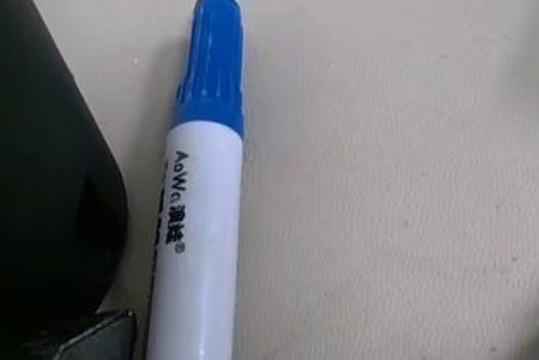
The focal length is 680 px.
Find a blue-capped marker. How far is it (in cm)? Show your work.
Location: (189, 333)
Edge pixels: (150, 299), (235, 308)
Size in pixels = √((235 − 150)² + (308 − 299)²) = 85 px
True size ≈ 1.2 cm
Distance = focal length × true size ÷ size in pixels = 680 × 1.2 ÷ 85 = 9.6 cm
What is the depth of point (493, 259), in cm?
10.9
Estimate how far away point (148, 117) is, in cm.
12.8
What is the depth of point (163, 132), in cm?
12.7
